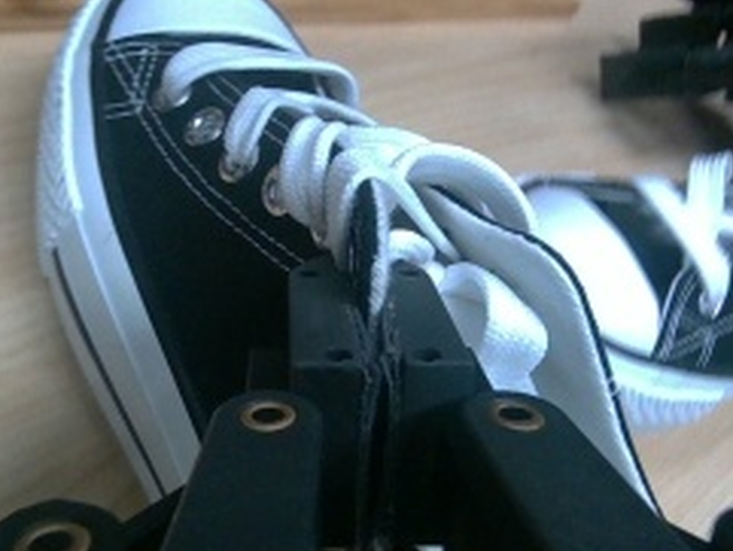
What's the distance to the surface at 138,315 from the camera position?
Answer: 119 millimetres
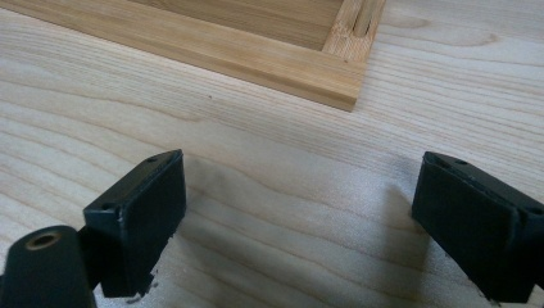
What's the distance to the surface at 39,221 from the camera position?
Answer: 99 millimetres
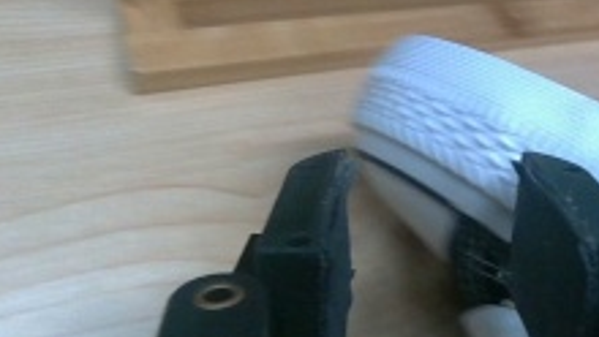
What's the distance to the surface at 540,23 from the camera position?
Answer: 248 millimetres
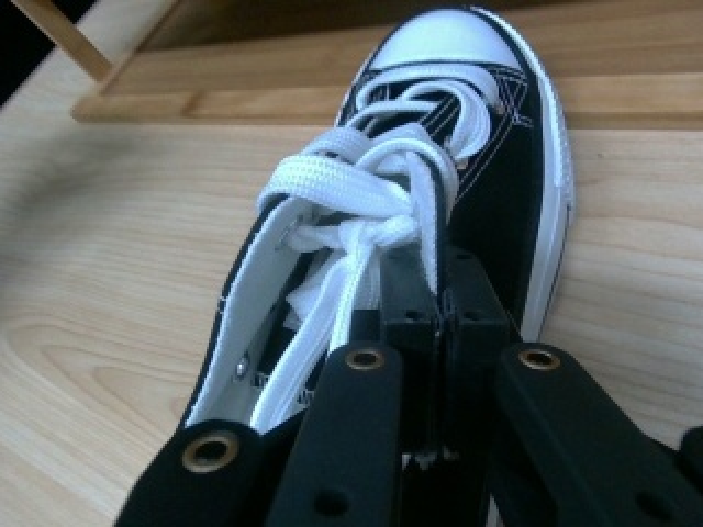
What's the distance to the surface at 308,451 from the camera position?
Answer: 55 millimetres
